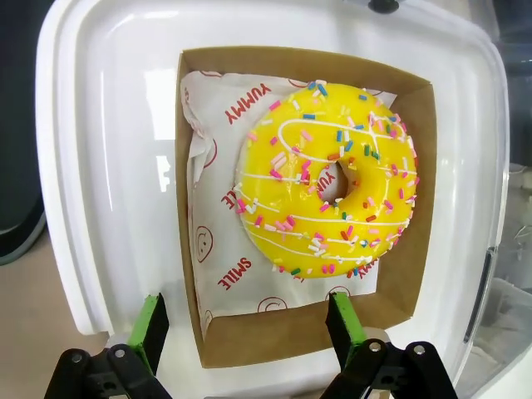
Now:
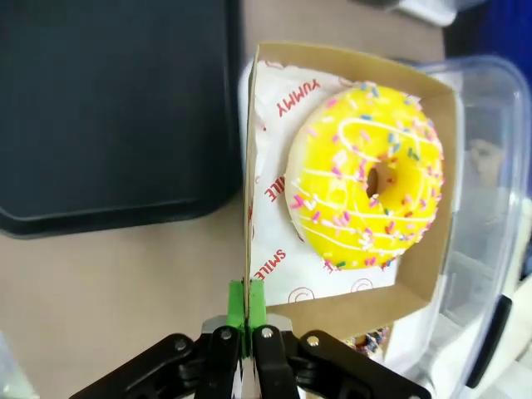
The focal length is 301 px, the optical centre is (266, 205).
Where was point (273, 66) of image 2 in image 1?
moved
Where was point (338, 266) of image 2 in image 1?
moved
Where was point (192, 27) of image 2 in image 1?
out of view
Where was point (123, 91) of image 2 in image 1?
out of view
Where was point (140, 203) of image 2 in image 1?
out of view
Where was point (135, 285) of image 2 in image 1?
out of view
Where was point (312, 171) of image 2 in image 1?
moved
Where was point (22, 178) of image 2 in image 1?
out of view
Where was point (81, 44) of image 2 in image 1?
out of view
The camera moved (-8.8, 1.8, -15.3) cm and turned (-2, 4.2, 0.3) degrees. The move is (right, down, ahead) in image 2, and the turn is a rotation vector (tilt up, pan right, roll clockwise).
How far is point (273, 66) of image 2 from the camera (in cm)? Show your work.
Match in image 1: it moved, so can't triangulate
Depth by eye ≈ 13.2 cm
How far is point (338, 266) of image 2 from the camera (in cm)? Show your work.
Match in image 1: it moved, so can't triangulate
Depth by eye ≈ 13.9 cm
